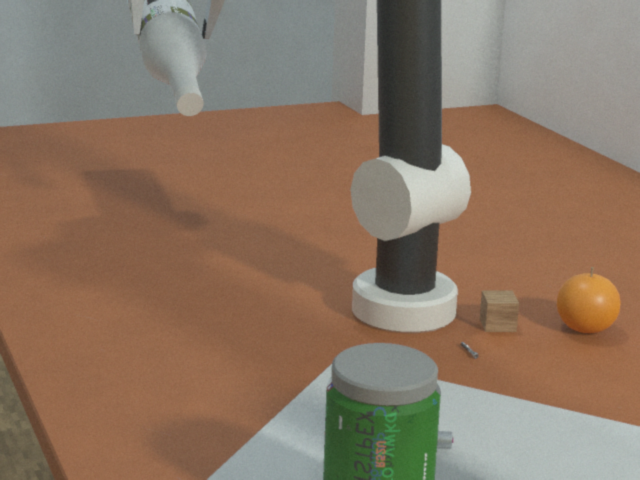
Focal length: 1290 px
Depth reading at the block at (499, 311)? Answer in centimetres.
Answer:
133
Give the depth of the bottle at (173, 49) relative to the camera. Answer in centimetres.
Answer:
150
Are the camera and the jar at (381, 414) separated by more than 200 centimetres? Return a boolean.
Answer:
false
